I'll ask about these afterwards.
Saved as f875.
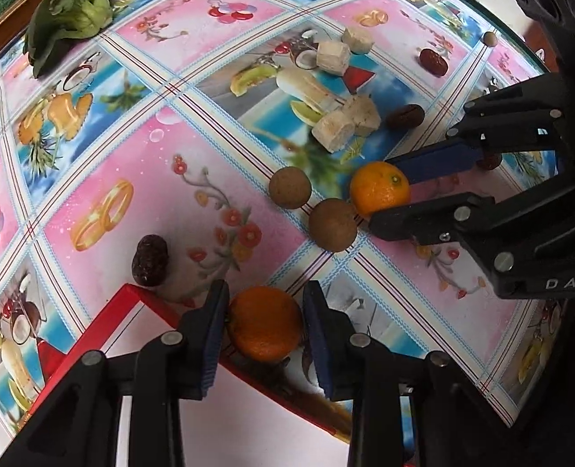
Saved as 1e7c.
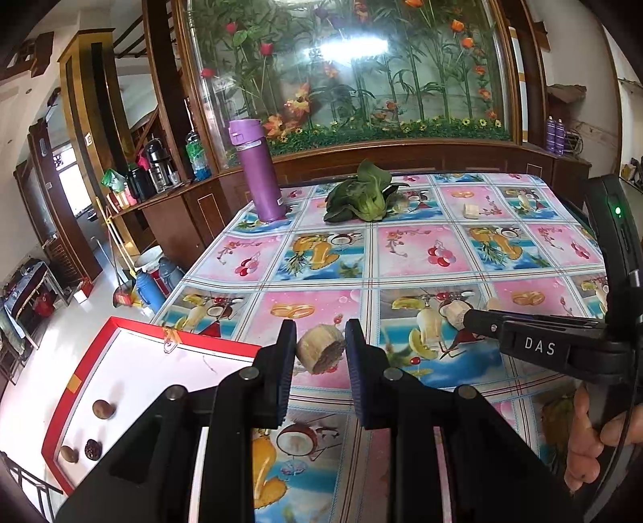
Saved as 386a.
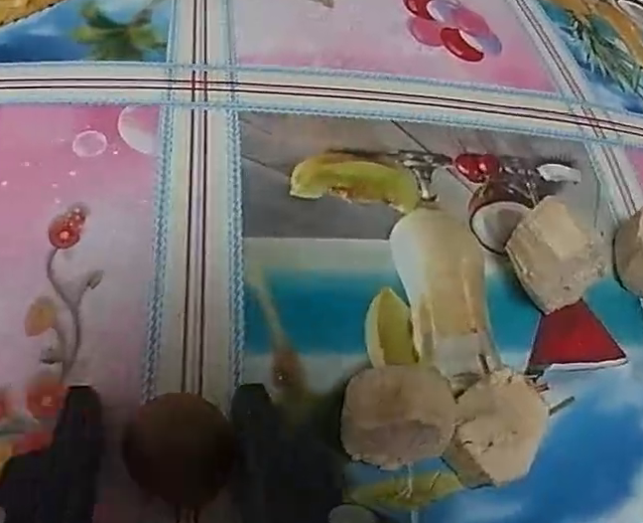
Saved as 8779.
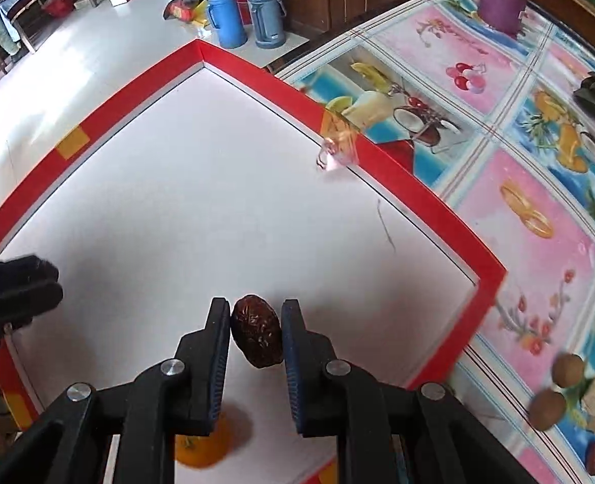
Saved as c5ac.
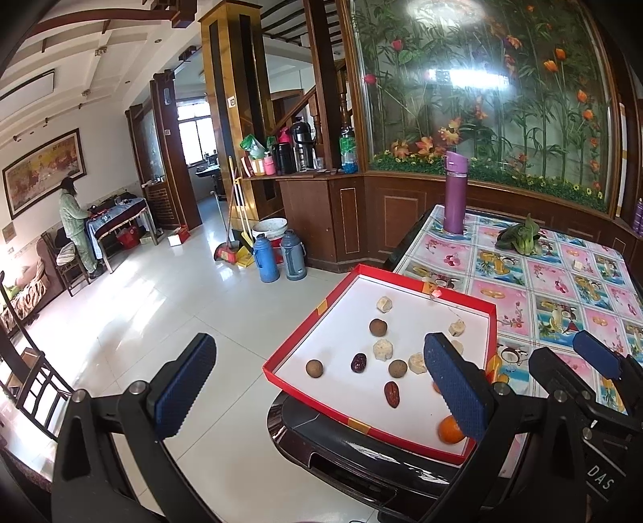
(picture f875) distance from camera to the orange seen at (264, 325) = 4.0 inches
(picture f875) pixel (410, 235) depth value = 4.7 inches
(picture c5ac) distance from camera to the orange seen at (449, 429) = 7.4 inches
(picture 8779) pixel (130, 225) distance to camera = 6.8 inches
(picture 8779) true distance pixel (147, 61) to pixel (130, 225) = 70.9 inches
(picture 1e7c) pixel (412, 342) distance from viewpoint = 8.6 inches
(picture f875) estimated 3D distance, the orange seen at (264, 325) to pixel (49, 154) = 7.8 inches
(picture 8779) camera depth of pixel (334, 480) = 4.4 inches
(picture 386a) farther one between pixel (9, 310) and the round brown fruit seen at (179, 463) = Pixel (9, 310)
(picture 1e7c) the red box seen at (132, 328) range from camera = 10.3 inches
